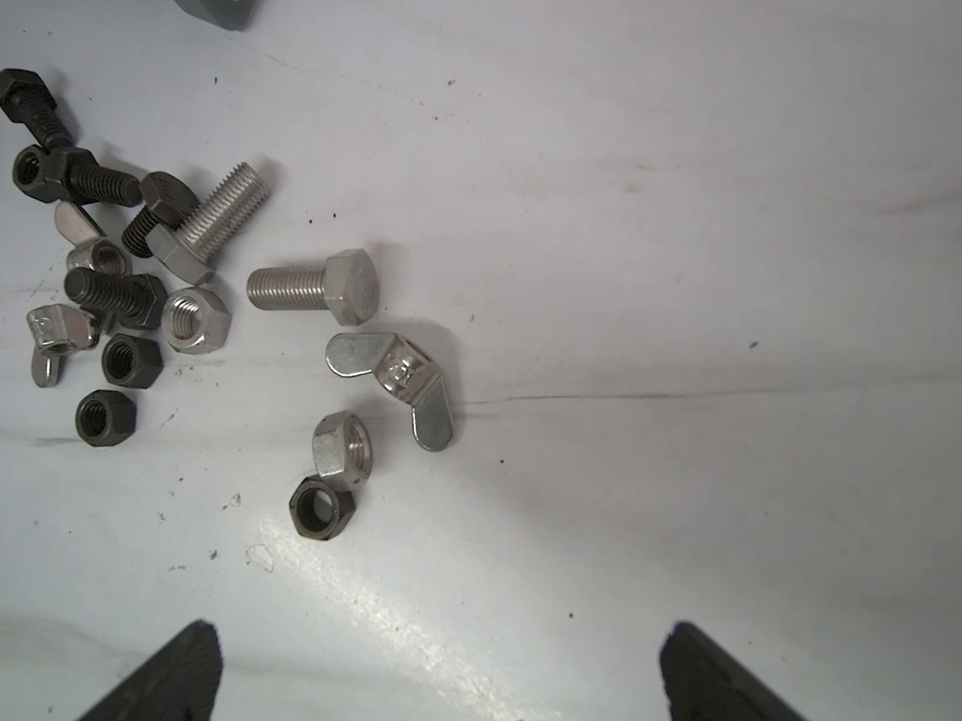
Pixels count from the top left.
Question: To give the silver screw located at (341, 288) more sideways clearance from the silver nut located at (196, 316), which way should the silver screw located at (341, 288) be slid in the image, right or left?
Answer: Right

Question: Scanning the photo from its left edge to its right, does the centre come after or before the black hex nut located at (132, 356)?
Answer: After

